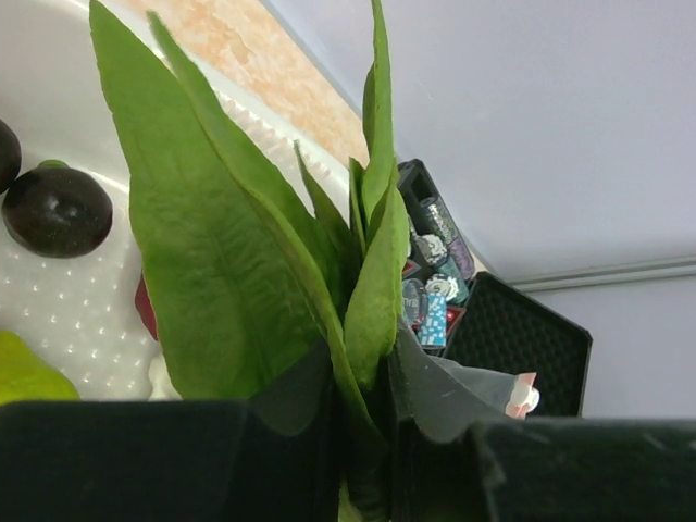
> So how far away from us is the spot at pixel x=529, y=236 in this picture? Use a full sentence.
From the viewpoint of this photo, the spot at pixel x=529, y=236 is 82.9 cm away.
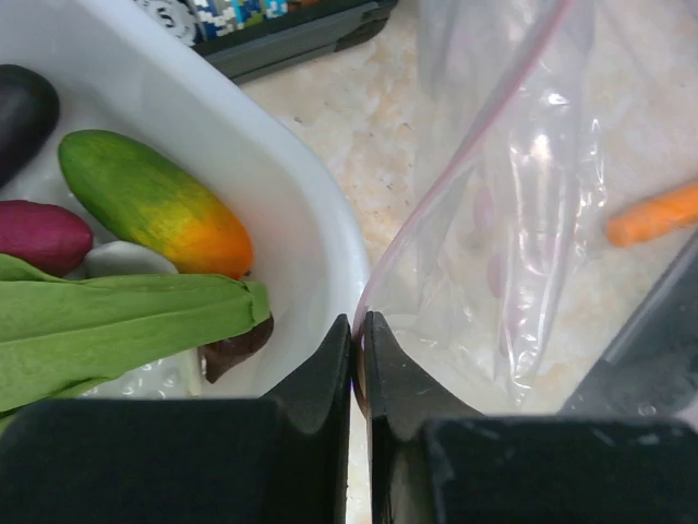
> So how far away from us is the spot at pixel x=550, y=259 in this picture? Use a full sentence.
From the viewpoint of this photo, the spot at pixel x=550, y=259 is 38.4 cm away.
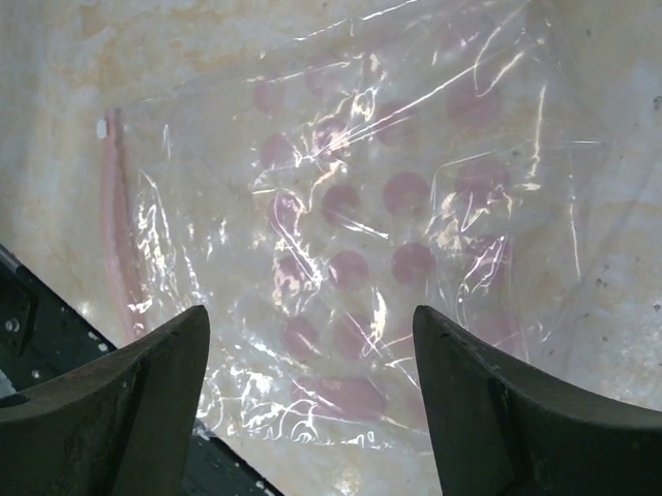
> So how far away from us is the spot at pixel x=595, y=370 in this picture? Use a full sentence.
From the viewpoint of this photo, the spot at pixel x=595, y=370 is 21.5 cm away.
